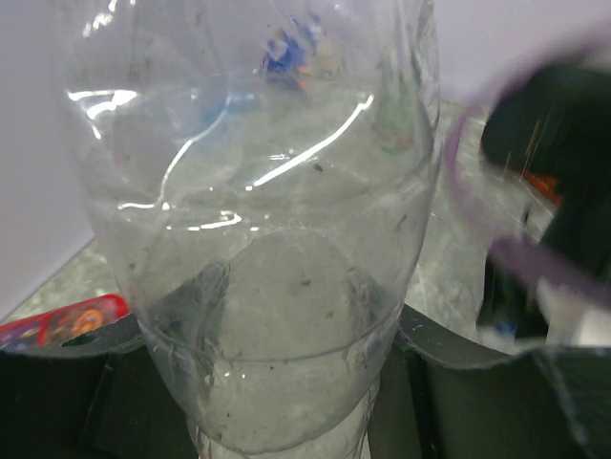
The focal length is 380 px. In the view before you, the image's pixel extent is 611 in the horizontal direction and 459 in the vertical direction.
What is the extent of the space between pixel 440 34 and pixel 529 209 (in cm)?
34.7

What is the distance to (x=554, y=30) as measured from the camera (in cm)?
54.6

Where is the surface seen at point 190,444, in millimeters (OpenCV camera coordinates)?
(-32, 60, 105)

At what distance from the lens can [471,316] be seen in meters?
0.428

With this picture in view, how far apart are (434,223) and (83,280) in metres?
0.504

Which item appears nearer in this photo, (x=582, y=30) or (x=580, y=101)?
(x=580, y=101)

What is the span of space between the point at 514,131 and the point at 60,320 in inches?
19.15

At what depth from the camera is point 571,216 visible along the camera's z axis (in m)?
0.220

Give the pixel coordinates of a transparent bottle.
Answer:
(278, 239)

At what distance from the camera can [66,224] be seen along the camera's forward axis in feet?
1.809

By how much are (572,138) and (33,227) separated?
60.7cm

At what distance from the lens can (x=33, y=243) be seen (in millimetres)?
522

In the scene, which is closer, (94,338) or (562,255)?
(94,338)

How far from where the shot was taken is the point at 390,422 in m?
0.083

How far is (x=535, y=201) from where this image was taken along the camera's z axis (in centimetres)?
51.1

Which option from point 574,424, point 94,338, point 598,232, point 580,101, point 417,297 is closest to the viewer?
point 574,424

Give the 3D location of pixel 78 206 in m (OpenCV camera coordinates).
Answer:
(-0.338, -0.039, 0.555)

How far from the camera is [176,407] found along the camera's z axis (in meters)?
0.094
